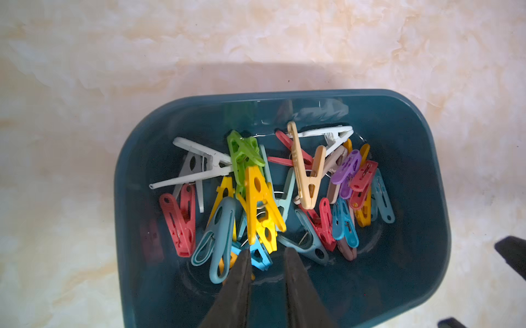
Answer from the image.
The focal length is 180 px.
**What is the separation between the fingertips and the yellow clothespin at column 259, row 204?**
roughly 0.067 m

